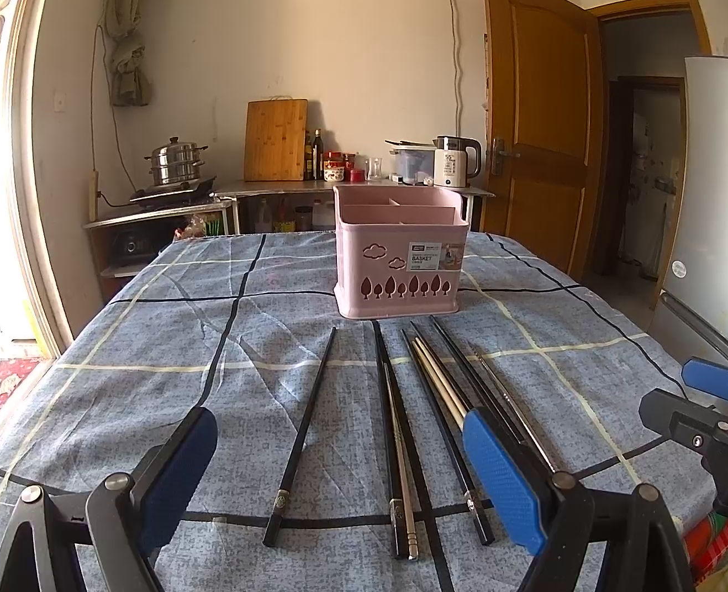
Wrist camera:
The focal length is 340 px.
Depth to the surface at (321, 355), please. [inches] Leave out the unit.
12.4
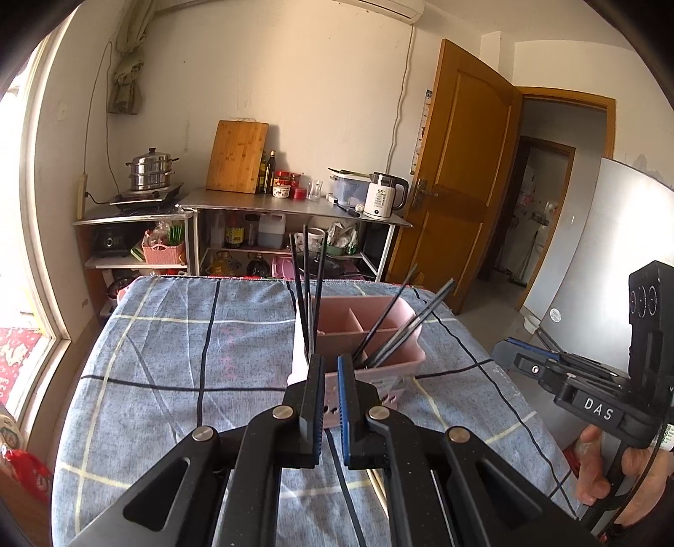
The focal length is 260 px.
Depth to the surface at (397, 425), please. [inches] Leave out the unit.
2.9
